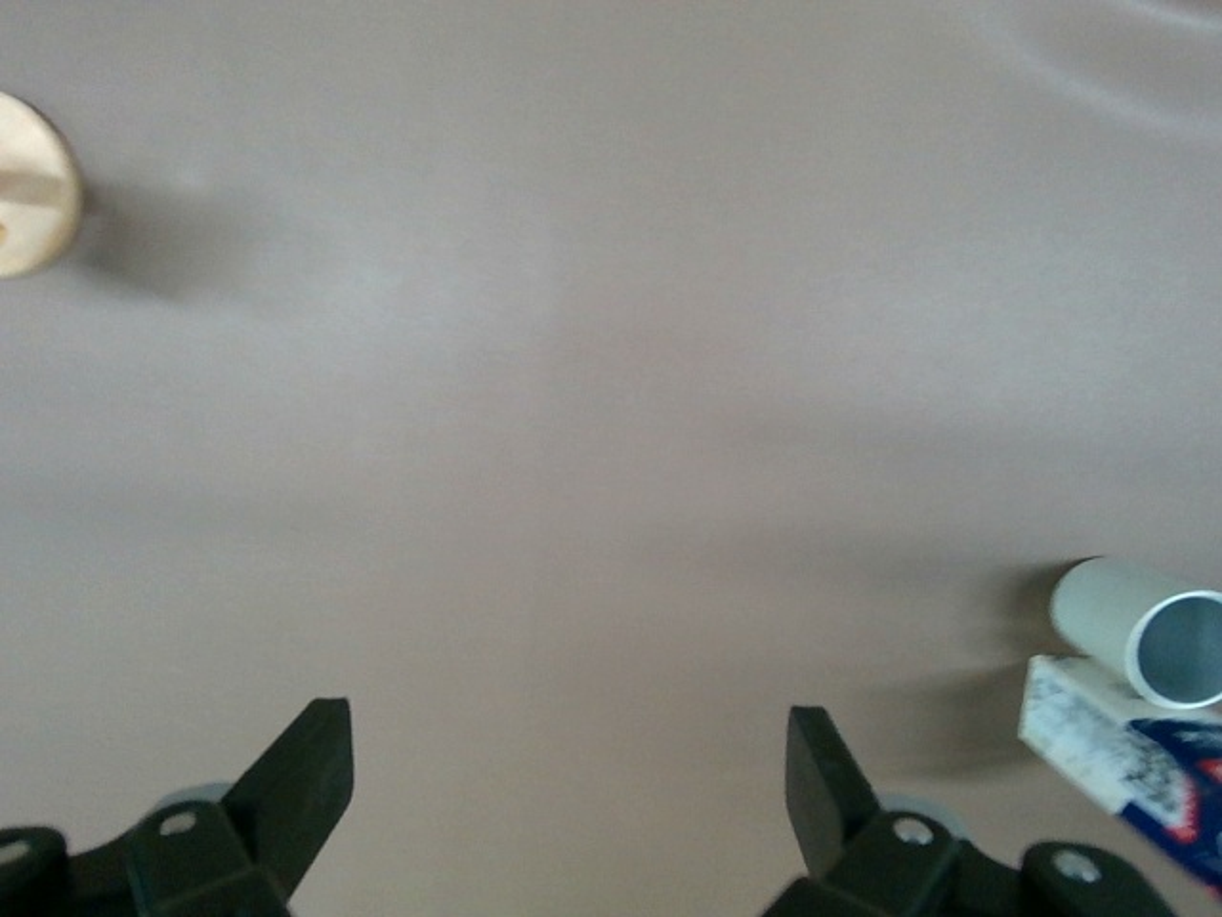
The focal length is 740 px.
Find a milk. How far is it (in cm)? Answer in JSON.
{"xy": [1129, 757], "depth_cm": 48.5}
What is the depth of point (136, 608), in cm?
58.3
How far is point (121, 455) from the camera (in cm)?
56.4
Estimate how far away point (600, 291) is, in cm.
54.5
